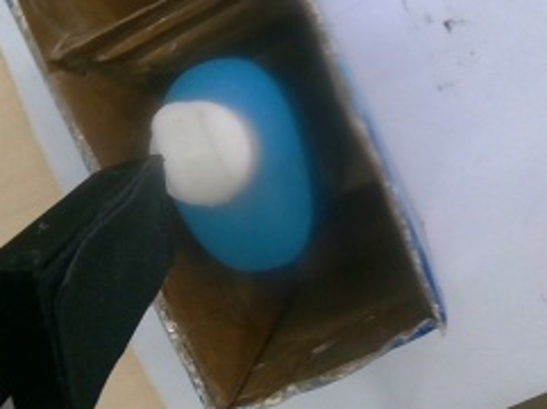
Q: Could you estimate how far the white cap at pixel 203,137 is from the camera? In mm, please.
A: Approximately 146 millimeters.
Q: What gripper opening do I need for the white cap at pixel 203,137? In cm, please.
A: Approximately 2.9 centimeters.
